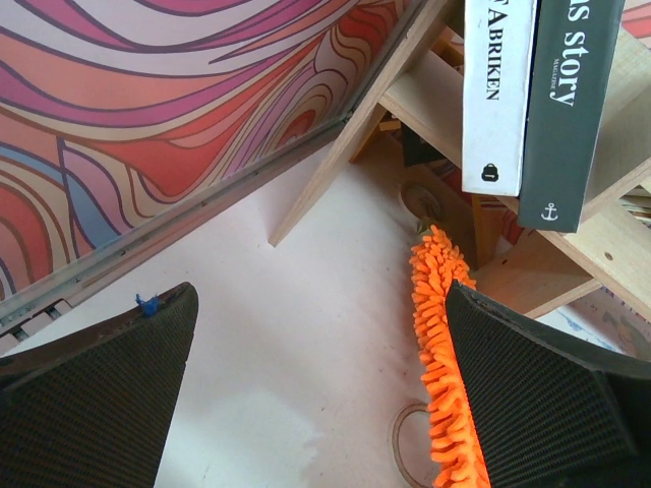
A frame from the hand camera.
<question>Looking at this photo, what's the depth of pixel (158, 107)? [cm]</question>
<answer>about 37.3 cm</answer>
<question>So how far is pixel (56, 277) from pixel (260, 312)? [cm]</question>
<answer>about 21.9 cm</answer>
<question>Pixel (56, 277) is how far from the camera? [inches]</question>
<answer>about 16.5 in</answer>
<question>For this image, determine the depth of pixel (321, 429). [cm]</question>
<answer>about 40.5 cm</answer>
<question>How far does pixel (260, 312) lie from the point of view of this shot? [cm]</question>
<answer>about 44.7 cm</answer>
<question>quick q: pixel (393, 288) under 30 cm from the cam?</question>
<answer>no</answer>
